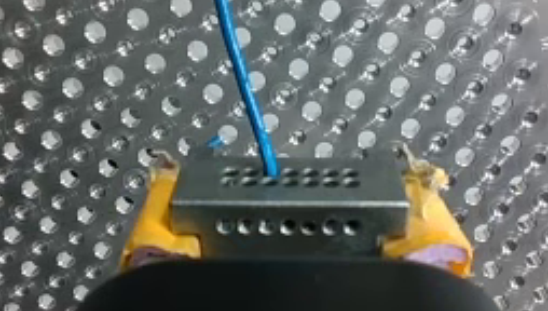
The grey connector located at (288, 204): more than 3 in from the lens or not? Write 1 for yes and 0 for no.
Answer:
1
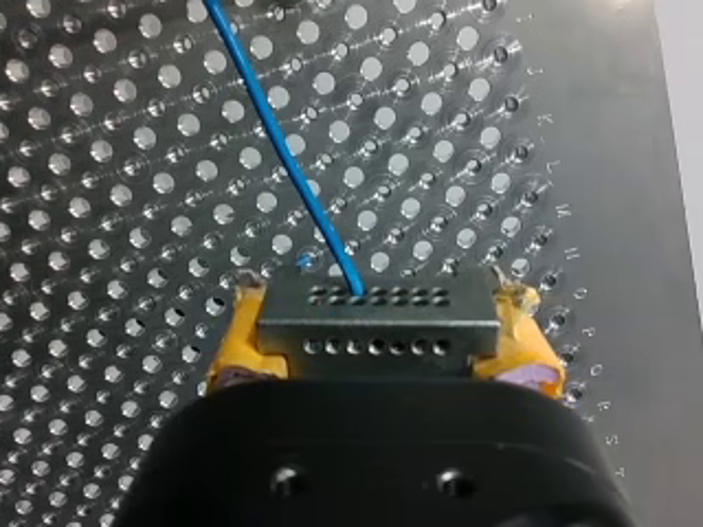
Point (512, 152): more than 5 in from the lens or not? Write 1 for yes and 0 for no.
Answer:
1
